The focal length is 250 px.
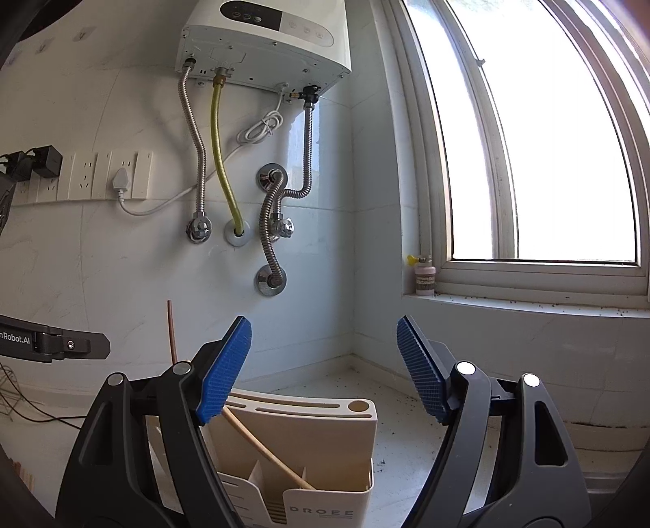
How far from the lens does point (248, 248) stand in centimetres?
46.1

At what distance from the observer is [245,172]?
450mm

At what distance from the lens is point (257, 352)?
472 millimetres

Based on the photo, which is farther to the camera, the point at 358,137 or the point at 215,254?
the point at 358,137

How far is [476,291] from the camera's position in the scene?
40.4cm

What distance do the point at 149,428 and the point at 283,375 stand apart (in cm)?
38.2

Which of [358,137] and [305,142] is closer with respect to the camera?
[305,142]

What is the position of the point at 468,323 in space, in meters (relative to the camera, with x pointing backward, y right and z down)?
(-0.360, 0.246, 0.113)

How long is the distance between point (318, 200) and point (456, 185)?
311 millimetres

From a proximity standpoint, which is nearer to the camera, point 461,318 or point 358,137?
point 461,318

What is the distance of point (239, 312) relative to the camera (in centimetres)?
45.3

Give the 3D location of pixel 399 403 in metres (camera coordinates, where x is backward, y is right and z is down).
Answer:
(-0.413, 0.151, 0.289)

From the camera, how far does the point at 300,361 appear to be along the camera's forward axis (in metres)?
0.528

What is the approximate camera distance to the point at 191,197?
0.395 meters

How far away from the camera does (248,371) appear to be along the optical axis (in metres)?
0.460

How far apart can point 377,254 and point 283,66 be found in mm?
443

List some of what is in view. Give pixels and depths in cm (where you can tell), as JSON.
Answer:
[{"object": "pale wooden chopstick", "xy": [265, 449], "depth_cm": 14.3}, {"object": "water heater", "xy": [265, 37]}, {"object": "small bottle", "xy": [425, 277], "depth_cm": 46.4}, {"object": "socket strip", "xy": [106, 175]}, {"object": "cream utensil holder", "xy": [326, 443], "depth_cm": 16.7}, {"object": "dark brown chopstick", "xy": [171, 330]}]

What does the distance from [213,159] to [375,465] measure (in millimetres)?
562
